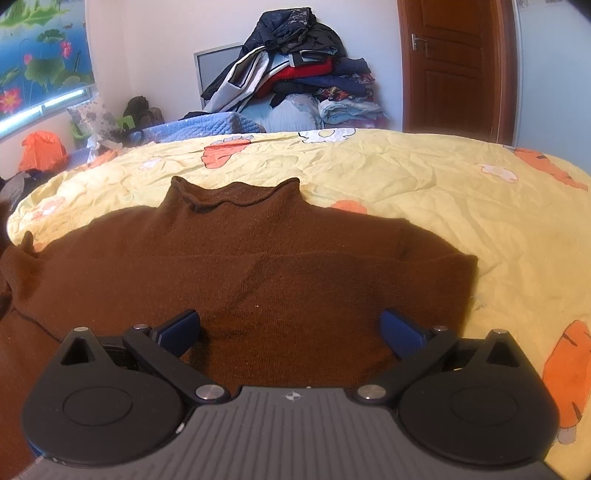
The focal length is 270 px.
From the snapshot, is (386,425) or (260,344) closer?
(386,425)

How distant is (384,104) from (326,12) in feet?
3.08

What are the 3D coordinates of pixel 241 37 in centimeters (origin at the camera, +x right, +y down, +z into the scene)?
(-44.8, -180.5, 184.2)

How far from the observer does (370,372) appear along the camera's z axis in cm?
11.4

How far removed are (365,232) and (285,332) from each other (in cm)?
10.0

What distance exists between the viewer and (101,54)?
5.456ft

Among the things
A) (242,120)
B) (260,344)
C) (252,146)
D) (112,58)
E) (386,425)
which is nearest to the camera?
(386,425)

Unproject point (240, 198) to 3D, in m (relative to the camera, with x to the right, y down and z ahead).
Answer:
(-0.055, -0.050, 0.279)

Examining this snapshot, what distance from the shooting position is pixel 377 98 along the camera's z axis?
6.521 feet

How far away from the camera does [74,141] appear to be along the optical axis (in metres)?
1.63

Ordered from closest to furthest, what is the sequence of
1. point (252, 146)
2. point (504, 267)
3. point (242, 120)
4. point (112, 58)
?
point (504, 267), point (252, 146), point (242, 120), point (112, 58)

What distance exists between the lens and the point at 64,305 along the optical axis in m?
0.16

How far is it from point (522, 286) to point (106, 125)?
2722mm

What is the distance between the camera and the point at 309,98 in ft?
5.50

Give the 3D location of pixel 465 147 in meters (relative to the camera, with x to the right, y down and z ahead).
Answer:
(0.294, -0.168, 0.380)

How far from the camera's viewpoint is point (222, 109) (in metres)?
1.69

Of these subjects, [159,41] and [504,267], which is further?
[159,41]

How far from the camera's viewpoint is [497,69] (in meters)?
1.52

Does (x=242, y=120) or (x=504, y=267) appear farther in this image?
(x=242, y=120)

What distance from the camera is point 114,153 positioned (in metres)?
0.64

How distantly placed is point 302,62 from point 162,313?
1.81m

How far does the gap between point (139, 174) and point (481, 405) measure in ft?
1.74

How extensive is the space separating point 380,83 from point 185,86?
5.891 ft
